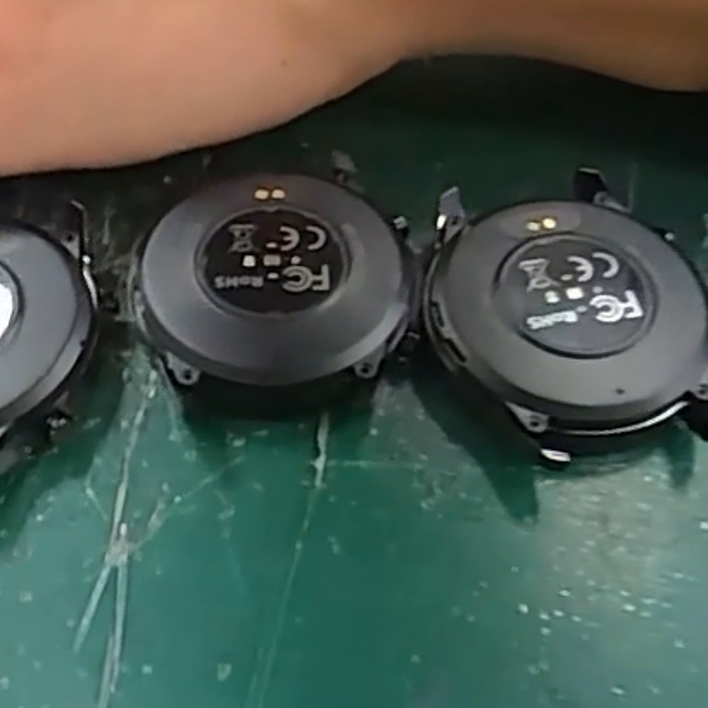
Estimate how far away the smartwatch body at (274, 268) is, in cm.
15.7
